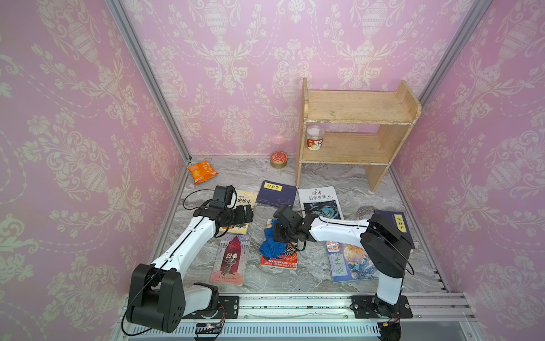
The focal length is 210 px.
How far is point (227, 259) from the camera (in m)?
0.857
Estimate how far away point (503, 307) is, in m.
0.634
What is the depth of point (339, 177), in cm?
114.2
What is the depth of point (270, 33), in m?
0.794
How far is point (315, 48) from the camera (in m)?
0.828
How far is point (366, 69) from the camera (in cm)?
88.9
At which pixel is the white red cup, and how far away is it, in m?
(315, 134), 0.945 m
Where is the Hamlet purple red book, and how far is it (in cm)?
(229, 264), 83.7 cm
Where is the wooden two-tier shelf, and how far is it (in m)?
(394, 112), 0.788 m
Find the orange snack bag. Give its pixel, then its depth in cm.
(201, 172), 111.2 cm
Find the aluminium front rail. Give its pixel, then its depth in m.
(296, 318), 0.729 m
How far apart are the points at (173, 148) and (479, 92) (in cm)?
133.4
